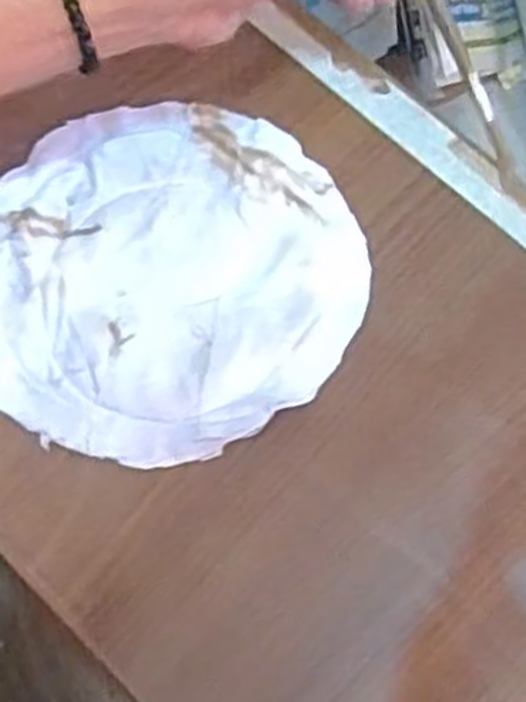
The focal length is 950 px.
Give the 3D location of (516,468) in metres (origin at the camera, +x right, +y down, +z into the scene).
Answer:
(0.116, 0.054, 0.424)

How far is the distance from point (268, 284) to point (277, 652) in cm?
16.9

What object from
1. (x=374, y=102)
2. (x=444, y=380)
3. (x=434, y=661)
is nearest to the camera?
(x=434, y=661)

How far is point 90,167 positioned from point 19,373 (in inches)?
4.33

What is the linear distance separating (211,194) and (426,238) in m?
0.108

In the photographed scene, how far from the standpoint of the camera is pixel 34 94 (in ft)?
1.649

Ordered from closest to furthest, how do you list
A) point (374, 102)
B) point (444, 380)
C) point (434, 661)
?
point (434, 661)
point (444, 380)
point (374, 102)

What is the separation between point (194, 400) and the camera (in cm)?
44.1

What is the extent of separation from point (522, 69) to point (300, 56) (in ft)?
1.421

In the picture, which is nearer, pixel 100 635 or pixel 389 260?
pixel 100 635

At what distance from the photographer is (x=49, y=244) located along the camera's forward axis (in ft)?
1.552

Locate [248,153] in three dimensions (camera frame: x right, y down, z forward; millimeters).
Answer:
(-6, -99, 486)

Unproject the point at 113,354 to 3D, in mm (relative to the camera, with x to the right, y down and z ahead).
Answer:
(-68, 2, 450)

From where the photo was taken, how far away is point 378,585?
41.4 centimetres

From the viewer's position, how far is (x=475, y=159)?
481mm

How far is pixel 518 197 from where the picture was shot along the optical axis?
470 mm

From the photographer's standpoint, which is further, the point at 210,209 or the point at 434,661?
the point at 210,209

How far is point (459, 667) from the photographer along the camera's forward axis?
39.8cm

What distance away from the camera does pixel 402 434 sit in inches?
17.13

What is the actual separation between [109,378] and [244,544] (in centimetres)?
9.8

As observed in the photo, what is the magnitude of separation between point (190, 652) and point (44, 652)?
361 millimetres

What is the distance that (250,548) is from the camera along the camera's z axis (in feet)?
1.392

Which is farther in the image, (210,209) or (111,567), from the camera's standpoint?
(210,209)
